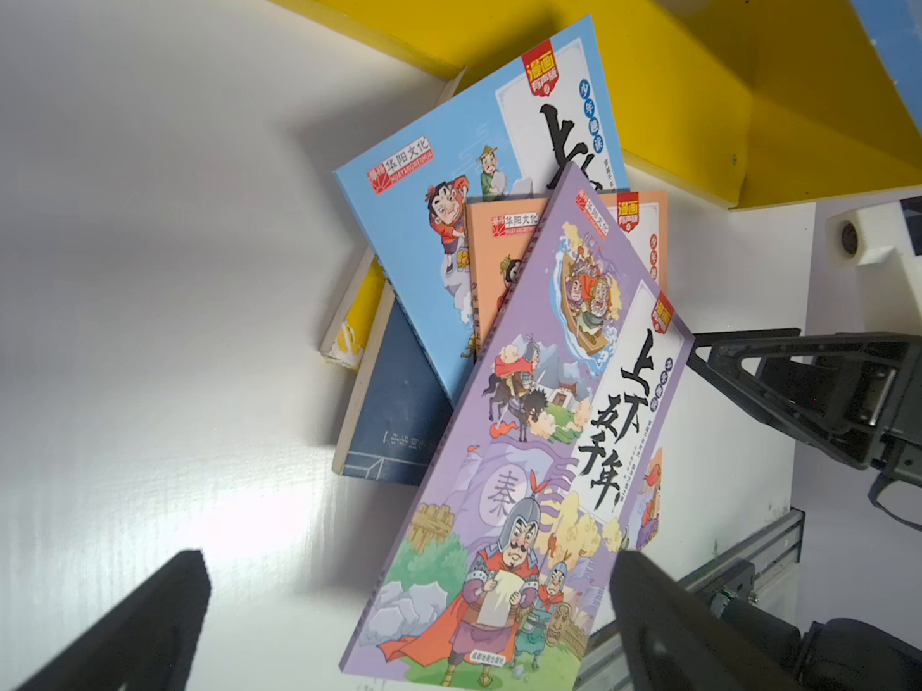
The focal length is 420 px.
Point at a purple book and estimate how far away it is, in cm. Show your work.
Position in the image: (481, 610)
Edges: (451, 686), (643, 262)
Span in pixels = sqrt((643 - 451)^2 + (686 - 262)^2) = 465 px
Real span: about 24.1 cm
Depth = focal length * real span / span in pixels = 420 * 24.1 / 465 = 21.8 cm
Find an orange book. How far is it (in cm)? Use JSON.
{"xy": [502, 223], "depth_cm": 19.7}
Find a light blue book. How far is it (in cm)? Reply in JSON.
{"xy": [494, 143], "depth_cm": 19.6}
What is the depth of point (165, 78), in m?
0.145
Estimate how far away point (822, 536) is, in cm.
58.5
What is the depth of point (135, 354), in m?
0.146
